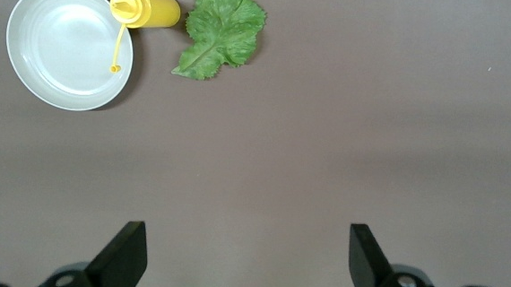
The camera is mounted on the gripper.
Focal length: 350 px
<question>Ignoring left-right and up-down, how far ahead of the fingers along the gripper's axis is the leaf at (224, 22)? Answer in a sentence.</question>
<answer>Along where the gripper points, the separation between its tips and the leaf at (224, 22) is 38.8cm.</answer>
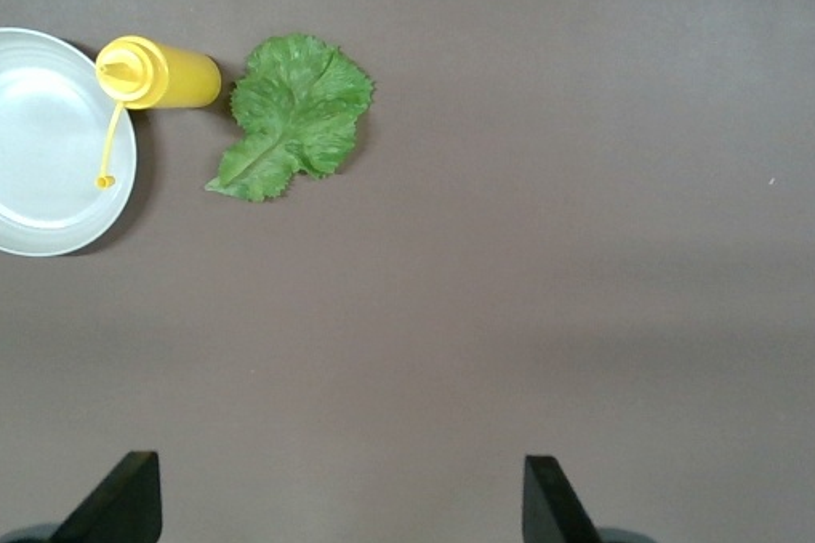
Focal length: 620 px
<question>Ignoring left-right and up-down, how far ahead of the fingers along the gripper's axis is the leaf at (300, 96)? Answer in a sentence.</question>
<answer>Along where the gripper points, the separation between its tips and the leaf at (300, 96) is 38.7cm.</answer>
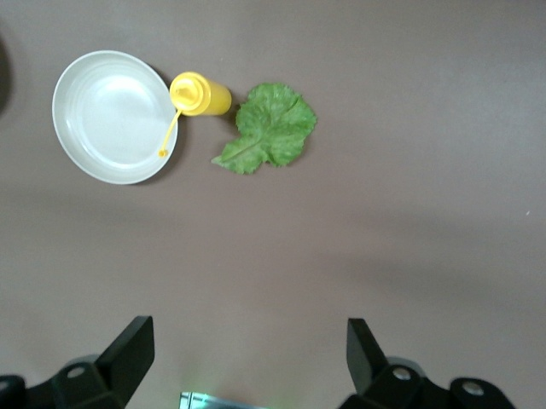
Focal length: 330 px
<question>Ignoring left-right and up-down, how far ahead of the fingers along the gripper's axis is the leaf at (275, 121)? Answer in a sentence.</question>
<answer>Along where the gripper points, the separation between its tips and the leaf at (275, 121) is 35.1cm.</answer>
